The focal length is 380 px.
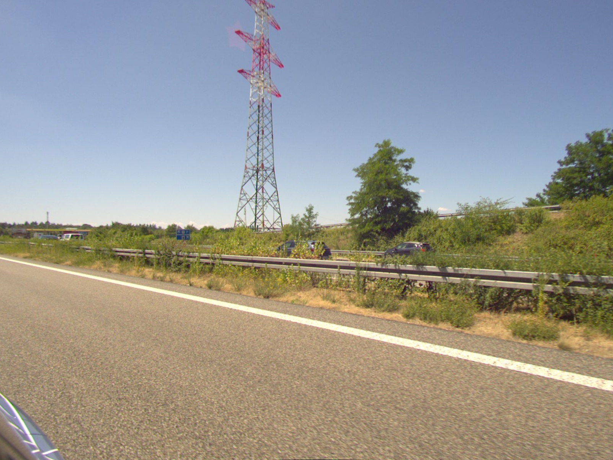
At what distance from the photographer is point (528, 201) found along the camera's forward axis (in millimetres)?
46549

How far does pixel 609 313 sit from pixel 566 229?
28.6 m

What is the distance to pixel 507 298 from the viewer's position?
677 cm

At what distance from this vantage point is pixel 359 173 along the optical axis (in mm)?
42633

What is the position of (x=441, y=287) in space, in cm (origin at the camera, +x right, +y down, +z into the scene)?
(281, 115, 780)

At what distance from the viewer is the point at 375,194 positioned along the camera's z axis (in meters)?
38.4

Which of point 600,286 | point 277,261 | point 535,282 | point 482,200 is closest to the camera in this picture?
point 600,286

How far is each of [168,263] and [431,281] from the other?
11012 mm

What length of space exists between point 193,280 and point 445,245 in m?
27.5

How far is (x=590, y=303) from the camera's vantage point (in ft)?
18.9

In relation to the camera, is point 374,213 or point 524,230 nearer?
point 524,230

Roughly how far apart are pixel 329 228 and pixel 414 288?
45616 mm

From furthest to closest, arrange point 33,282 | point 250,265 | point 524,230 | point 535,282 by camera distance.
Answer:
point 524,230 → point 33,282 → point 250,265 → point 535,282

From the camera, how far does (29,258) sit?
25.9 metres

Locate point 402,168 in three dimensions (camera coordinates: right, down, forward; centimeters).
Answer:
(1028, -635, 4016)

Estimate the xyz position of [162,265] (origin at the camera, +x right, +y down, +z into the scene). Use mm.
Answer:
(-5631, 1337, 15256)

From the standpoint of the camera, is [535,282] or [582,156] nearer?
[535,282]

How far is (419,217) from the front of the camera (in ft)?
126

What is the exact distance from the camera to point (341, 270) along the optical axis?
908 centimetres

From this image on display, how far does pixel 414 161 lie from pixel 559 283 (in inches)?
1368

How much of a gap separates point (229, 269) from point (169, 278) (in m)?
2.75

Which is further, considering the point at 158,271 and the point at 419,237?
the point at 419,237

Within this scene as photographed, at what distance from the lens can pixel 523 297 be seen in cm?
681
